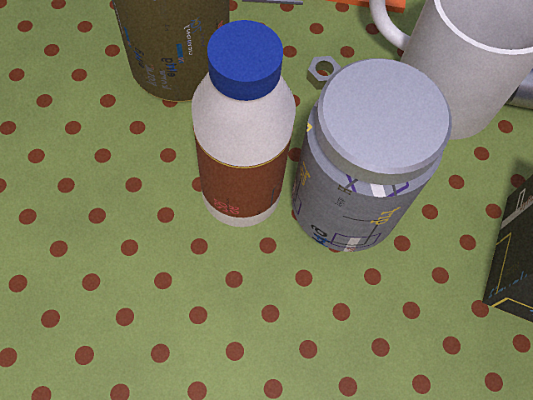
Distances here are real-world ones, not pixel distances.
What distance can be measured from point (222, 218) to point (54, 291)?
102 millimetres

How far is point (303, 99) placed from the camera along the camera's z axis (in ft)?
1.223

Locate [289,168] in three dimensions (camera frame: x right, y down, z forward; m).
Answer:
(0.014, -0.019, 0.352)

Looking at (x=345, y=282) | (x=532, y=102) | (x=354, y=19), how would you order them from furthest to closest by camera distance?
(x=354, y=19) > (x=532, y=102) > (x=345, y=282)

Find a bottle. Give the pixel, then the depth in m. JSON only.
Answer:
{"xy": [242, 123], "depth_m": 0.239}

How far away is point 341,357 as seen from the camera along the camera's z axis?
1.009 ft

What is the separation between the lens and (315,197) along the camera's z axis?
285mm

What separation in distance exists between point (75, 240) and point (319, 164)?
15.6 centimetres

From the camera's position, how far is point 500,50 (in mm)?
288

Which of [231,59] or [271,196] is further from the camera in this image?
[271,196]

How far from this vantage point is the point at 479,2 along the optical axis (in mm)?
347

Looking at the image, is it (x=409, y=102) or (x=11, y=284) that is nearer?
(x=409, y=102)

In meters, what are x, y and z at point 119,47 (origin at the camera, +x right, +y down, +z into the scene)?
(-0.099, -0.103, 0.382)

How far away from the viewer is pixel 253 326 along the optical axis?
0.312m

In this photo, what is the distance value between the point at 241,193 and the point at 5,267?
0.468ft

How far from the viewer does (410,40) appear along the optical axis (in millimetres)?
342

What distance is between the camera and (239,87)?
0.221 metres

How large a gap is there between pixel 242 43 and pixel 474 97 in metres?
0.162
